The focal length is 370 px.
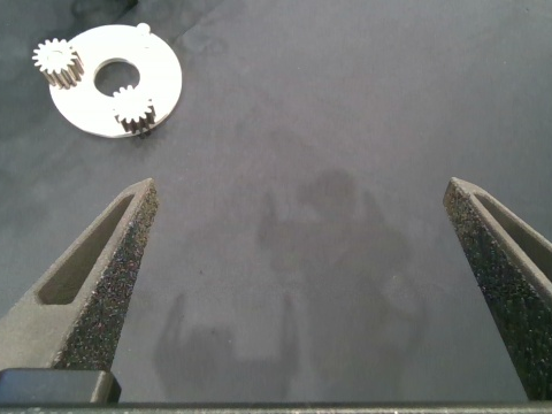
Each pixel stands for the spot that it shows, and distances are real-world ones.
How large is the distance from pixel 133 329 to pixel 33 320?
0.299m

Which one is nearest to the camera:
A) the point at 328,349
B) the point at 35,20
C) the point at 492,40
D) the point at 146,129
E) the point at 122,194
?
the point at 122,194

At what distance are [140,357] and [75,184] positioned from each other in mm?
183

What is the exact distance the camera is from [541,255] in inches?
3.63

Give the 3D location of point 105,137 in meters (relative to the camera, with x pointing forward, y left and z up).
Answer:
(0.391, 0.182, 0.074)

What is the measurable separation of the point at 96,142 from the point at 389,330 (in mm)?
361

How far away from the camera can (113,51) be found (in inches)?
16.14

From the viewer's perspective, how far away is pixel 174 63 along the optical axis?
0.417m

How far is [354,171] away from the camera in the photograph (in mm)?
422

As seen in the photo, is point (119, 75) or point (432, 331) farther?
point (119, 75)

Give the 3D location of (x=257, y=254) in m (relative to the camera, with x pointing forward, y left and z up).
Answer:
(0.380, 0.020, -0.049)

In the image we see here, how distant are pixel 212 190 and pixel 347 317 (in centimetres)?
19.0

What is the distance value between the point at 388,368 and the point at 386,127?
10.45 inches

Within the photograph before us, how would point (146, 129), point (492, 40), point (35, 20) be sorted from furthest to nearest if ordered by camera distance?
point (492, 40), point (35, 20), point (146, 129)

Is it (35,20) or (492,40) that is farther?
(492,40)

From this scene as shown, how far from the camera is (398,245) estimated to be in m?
0.405

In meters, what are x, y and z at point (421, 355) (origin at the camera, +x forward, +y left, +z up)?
(0.376, -0.145, -0.149)

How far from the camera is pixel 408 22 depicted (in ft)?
1.624

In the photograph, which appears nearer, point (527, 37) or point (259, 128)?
point (259, 128)

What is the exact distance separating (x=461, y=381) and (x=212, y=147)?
35.0 cm

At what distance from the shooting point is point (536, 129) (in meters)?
0.475

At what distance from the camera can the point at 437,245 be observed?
412 millimetres

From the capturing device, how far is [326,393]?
0.353 meters
